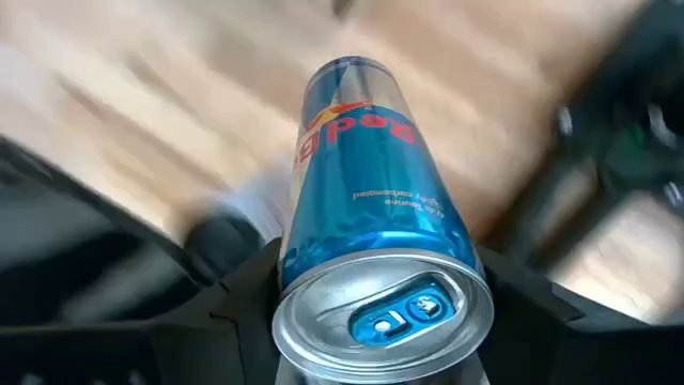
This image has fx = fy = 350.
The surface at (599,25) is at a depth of 26.6 cm.
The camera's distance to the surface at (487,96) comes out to 29.1 cm.
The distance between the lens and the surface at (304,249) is 7.5 cm.
